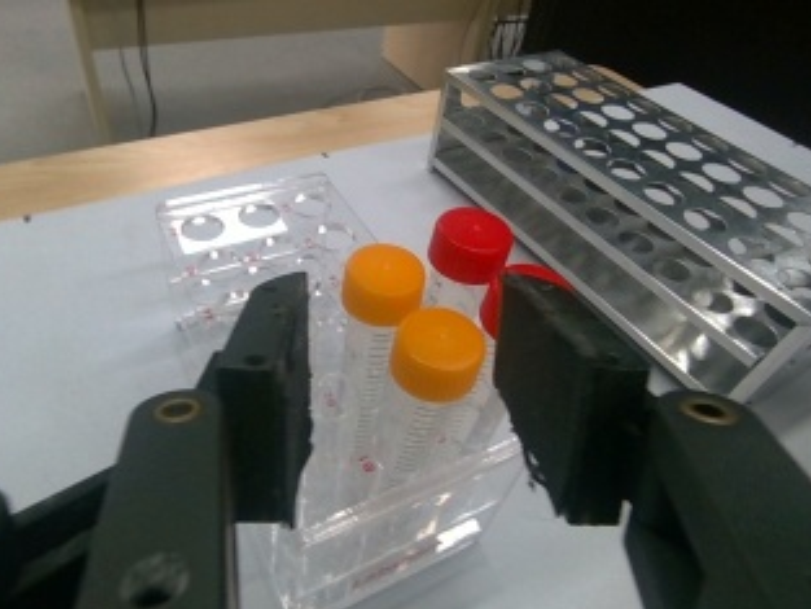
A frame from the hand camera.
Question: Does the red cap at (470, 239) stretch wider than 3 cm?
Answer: no

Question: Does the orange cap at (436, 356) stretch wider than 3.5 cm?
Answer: no

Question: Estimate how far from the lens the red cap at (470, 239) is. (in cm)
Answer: I'd say 14.3 cm.

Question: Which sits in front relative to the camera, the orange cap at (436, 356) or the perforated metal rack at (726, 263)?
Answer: The orange cap is nearer the lens.

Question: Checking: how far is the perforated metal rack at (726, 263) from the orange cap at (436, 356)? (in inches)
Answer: Straight line: 7.2 in.

